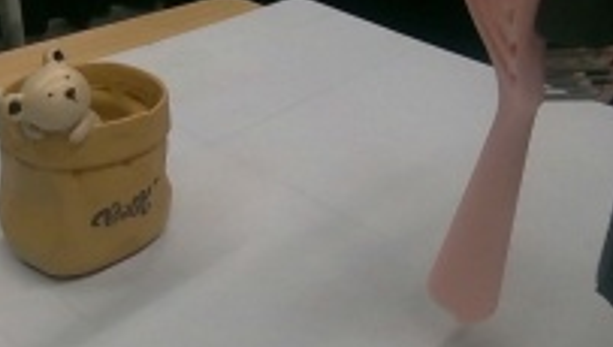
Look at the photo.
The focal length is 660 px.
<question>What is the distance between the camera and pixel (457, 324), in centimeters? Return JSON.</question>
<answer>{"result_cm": 31.1}</answer>
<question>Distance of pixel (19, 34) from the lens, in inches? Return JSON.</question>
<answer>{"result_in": 70.3}</answer>
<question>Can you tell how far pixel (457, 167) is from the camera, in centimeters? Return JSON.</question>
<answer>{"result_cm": 43.7}</answer>
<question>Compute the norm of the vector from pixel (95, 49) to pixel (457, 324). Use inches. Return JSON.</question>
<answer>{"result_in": 15.8}</answer>
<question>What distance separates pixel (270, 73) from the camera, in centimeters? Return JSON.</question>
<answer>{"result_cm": 52.6}</answer>
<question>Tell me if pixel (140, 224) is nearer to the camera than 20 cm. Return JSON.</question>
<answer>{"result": false}</answer>
